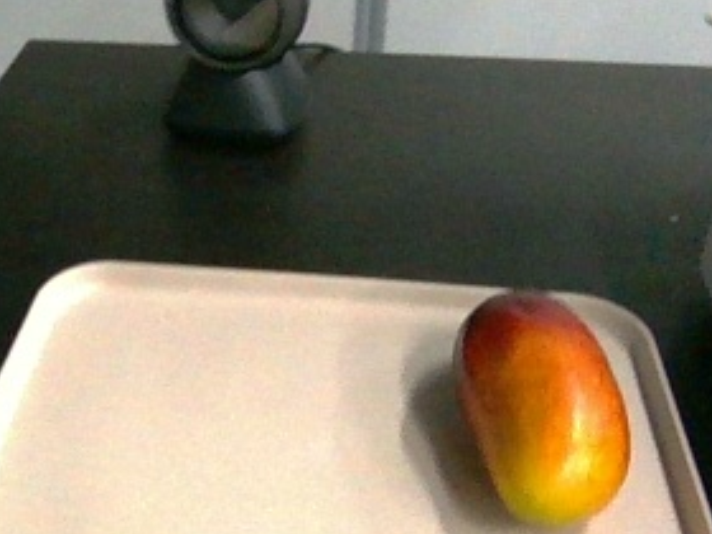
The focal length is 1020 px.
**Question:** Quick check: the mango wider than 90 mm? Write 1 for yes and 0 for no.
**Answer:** 0

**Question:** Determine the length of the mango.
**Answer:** approximately 101 mm

